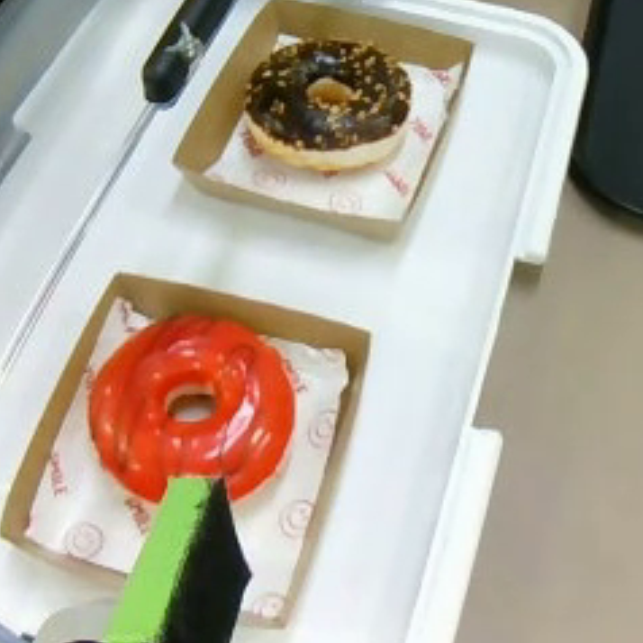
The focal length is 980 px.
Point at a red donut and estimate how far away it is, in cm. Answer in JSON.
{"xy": [201, 352], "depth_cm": 42.5}
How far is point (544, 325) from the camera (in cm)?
49.3
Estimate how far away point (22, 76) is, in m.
0.345
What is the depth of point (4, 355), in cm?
26.1
